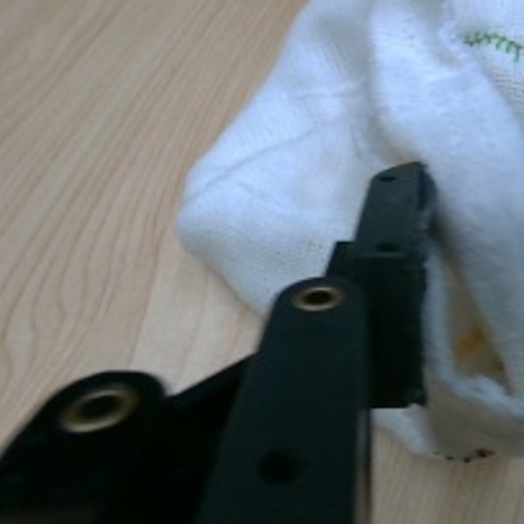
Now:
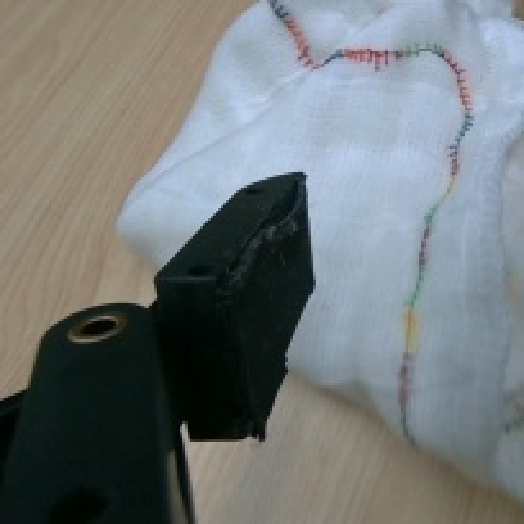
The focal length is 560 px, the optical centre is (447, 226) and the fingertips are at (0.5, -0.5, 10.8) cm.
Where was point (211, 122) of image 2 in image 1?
[294, 108]
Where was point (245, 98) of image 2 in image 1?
[333, 84]
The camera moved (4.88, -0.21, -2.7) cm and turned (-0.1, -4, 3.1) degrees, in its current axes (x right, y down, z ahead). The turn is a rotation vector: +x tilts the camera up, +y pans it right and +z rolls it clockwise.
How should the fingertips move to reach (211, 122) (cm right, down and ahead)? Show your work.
In image 1: (294, 108)
Lens distortion: small
Corrected for the turn = (294, 108) rotated by (0.1, 4, -3.1) degrees = (329, 116)
Disparity in x = 329 - 211 = 118 px
Pixels from centre = 329 - 447 = -118 px
Depth = (focal length * move right - pixels from centre * move ahead) / disparity = (560 * 4.88 - (-118) * (-2.7)) / 118 = (2732.8 - 318.6) / 118 = 2414.2 / 118 = 20.5 cm
Right of the camera = (x - centre x) * depth / focal length = (211 - 447) * 20.5 / 560 = -8.6 cm
Down from the camera = (y - centre y) * depth / focal length = (122 - 226) * 20.5 / 560 = -3.8 cm
From the fingertips = (right, down, depth) - fingertips = (-8.6, -3.8, 20.5) - (0.5, -0.5, 10.8) = (-9.1, -3.3, 9.7) cm
Between the fingers? no
